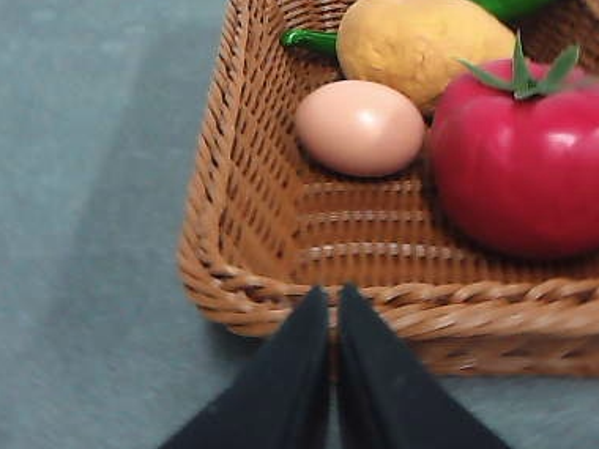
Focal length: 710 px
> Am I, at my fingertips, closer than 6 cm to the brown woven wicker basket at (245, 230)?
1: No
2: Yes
1
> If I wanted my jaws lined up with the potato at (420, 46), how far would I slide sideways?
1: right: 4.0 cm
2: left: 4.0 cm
1
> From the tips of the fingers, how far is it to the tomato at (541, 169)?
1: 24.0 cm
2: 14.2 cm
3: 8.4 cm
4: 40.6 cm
2
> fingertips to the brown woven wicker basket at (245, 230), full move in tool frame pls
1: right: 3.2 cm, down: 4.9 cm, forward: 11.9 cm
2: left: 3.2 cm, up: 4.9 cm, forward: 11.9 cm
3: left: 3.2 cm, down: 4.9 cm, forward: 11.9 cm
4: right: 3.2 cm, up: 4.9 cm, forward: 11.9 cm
3
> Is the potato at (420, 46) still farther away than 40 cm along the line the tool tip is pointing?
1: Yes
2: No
2
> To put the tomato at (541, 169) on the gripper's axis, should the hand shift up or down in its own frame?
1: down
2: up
1
